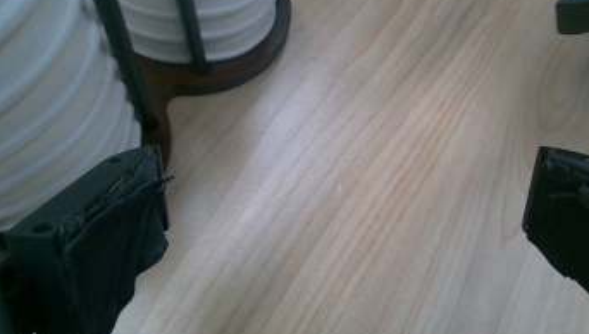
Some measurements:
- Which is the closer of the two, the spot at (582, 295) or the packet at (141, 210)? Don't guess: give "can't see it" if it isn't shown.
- can't see it
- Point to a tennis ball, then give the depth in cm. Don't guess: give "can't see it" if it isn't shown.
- can't see it
